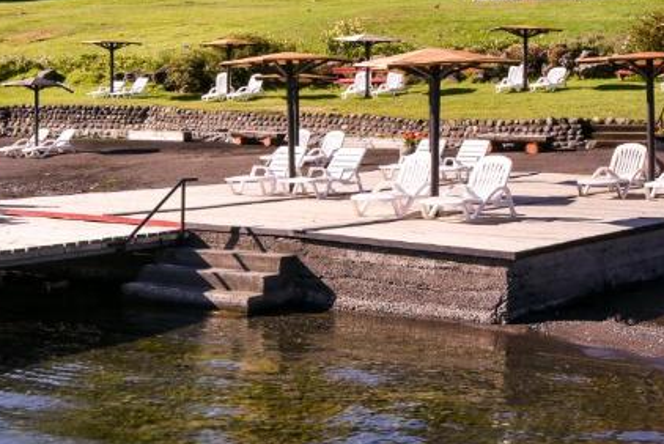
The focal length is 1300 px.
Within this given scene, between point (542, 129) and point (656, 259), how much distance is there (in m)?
12.0

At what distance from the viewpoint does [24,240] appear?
15.9m

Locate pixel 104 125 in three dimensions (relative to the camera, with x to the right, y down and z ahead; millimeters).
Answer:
(-6430, -2735, 36494)

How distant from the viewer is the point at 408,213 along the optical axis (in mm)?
18526

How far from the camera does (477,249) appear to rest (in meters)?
15.1

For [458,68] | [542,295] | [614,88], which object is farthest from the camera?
[614,88]

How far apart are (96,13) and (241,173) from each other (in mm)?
31697

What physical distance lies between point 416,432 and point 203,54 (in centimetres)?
3013

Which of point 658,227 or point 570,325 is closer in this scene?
point 570,325

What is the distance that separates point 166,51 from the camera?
4337 centimetres

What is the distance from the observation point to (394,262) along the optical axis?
51.3ft

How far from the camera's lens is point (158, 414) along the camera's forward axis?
1132 cm

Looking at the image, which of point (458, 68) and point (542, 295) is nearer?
point (542, 295)

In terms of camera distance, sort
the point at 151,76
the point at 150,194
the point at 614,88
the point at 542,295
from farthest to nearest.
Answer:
the point at 151,76 → the point at 614,88 → the point at 150,194 → the point at 542,295

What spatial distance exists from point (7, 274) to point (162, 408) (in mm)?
6906

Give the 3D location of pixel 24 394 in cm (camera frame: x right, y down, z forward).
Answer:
(-286, 161, 1200)

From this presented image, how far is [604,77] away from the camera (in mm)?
36445

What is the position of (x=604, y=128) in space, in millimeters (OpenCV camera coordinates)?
(5841, -2044, 29005)

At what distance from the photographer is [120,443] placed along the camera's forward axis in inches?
412

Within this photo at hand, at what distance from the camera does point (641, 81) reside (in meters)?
34.4

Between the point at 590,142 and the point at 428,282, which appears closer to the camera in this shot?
the point at 428,282

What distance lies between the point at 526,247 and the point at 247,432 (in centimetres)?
545

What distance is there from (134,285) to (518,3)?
33096mm
